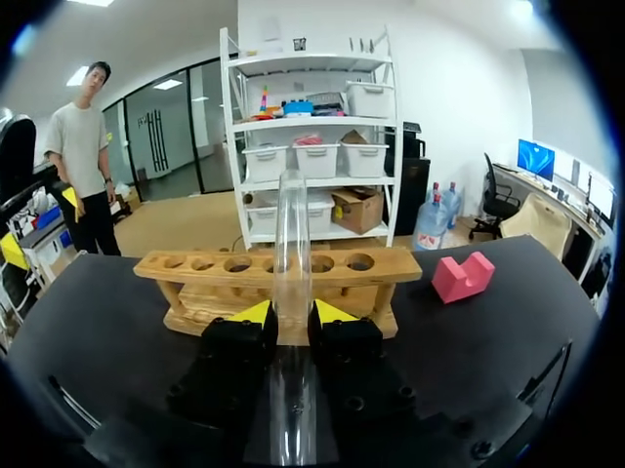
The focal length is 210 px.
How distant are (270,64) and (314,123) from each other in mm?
590

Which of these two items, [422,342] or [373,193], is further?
[373,193]

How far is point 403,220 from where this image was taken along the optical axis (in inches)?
65.21

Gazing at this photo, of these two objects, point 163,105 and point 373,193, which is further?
point 163,105

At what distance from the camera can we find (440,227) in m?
1.300

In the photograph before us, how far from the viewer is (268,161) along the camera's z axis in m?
1.281

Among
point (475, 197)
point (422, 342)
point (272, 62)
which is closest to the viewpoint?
point (422, 342)

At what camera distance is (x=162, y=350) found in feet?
0.493

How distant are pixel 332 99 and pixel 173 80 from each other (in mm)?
3003

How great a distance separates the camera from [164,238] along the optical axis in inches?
77.45

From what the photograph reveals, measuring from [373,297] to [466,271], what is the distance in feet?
0.456

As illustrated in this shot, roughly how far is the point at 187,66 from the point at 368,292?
3.781 m

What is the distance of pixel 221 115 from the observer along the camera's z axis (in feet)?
8.805

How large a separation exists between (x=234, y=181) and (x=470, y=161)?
2390 millimetres

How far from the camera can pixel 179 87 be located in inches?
93.34

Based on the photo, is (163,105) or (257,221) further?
(163,105)

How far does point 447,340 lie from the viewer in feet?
0.472

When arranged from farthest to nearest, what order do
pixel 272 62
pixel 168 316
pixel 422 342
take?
pixel 272 62
pixel 168 316
pixel 422 342

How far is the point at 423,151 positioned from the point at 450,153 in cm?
54.2

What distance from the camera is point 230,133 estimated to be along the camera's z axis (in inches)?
46.95

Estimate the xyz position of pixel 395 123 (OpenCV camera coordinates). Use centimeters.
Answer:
(64.4, -69.2, 114.1)

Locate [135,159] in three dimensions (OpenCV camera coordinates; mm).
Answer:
(-3160, -1307, 2889)

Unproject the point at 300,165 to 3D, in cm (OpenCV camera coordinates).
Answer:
(0.7, -40.1, 130.0)
